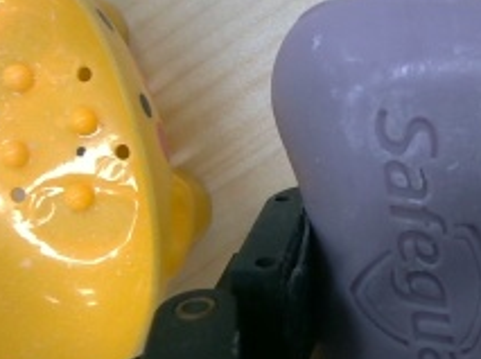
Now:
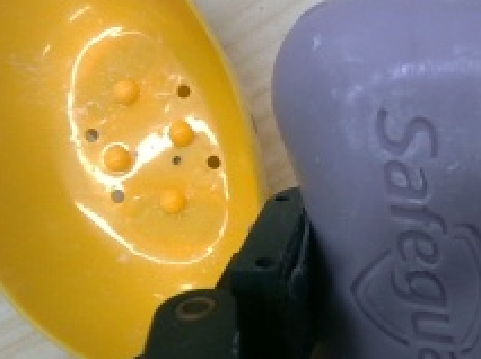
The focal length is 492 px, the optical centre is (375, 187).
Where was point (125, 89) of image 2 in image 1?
[17, 74]
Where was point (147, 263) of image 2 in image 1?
[55, 266]
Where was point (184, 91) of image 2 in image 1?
[84, 74]
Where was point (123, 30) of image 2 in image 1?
[8, 6]
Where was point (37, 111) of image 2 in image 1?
out of view
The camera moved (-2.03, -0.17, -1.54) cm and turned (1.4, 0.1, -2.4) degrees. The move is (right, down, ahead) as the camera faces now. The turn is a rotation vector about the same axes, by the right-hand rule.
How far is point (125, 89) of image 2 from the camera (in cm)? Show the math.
In image 1: (17, 74)
Lens distortion: small
With the camera's turn undone = (17, 74) rotated by (-1.4, -0.1, 2.4) degrees = (22, 72)
Disparity in x = 22 - 125 = -103 px
Pixels from centre = 22 - 375 = -353 px
Depth = (focal length * move right - pixels from centre * move ahead) / disparity = (492 * (-2.03) - (-353) * (-1.54)) / (-103) = (-998.76 - 543.62) / (-103) = -1542.38 / (-103) = 15.0 cm
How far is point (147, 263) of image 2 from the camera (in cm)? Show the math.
In image 1: (55, 266)
Lens distortion: small
With the camera's turn undone = (55, 266) rotated by (-1.4, -0.1, 2.4) degrees = (49, 265)
Disparity in x = 49 - 147 = -98 px
Pixels from centre = 49 - 375 = -326 px
Depth = (focal length * move right - pixels from centre * move ahead) / disparity = (492 * (-2.03) - (-326) * (-1.54)) / (-98) = (-998.76 - 502.04) / (-98) = -1500.8 / (-98) = 15.3 cm
